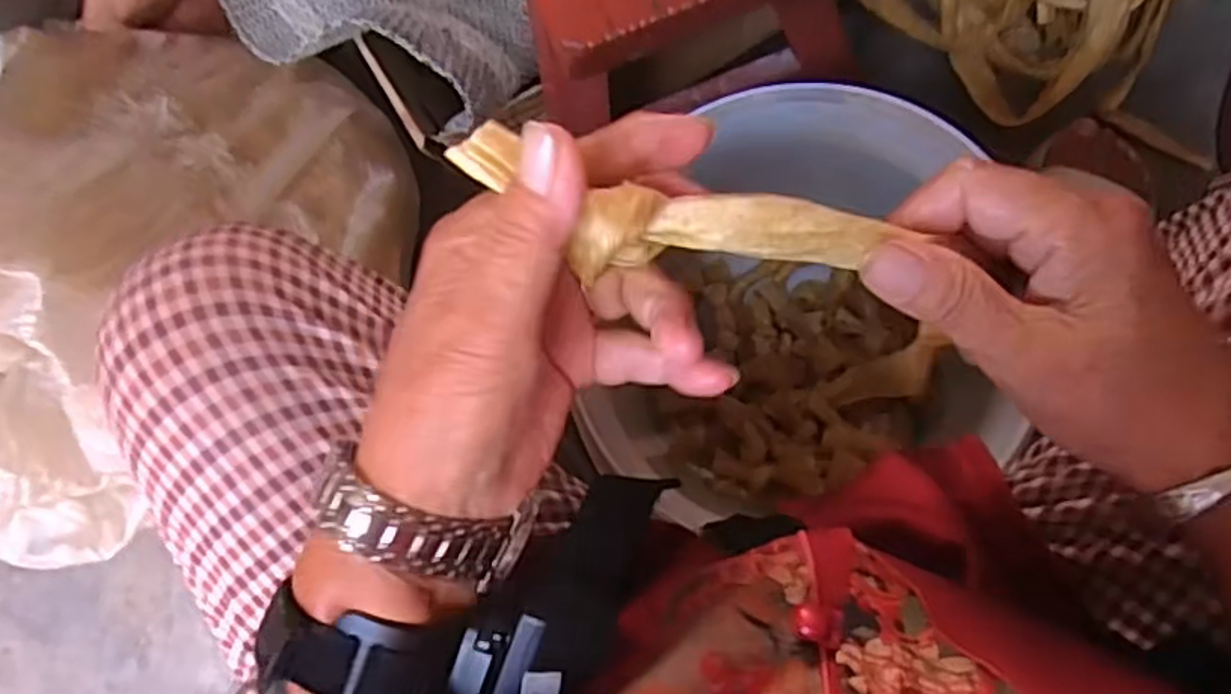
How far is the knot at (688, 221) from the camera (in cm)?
24.9
